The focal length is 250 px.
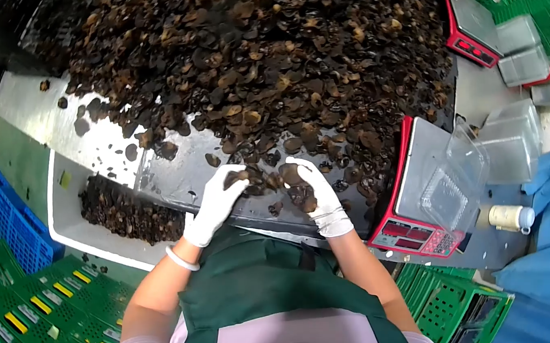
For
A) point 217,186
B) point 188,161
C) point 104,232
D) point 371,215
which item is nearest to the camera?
point 217,186

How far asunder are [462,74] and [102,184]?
1519 millimetres

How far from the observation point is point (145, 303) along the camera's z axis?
0.332 meters

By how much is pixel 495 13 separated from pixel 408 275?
1560mm

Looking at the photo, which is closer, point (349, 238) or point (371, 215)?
point (349, 238)

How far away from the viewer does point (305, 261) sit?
0.410 m

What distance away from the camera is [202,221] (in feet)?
1.419

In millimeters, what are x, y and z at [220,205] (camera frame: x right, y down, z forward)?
(-99, 61, 443)

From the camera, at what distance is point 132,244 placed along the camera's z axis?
827 millimetres

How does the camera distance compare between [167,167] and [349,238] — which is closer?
[349,238]

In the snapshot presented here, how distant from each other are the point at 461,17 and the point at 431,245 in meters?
0.728

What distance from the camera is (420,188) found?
1.550 ft

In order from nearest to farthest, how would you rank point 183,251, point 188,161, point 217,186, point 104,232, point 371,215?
point 183,251, point 217,186, point 188,161, point 371,215, point 104,232

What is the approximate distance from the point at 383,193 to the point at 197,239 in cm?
42.3

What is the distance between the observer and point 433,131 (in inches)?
18.83

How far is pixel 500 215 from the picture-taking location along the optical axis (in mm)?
600

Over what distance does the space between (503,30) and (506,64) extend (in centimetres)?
15.9

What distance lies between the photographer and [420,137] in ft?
1.556

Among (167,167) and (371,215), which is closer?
(167,167)

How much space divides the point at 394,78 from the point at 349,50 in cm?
15.5

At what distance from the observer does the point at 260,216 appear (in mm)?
527

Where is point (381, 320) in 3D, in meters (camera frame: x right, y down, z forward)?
(0.119, 0.175, 0.233)

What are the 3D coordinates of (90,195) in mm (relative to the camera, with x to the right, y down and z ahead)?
(-801, 122, 868)
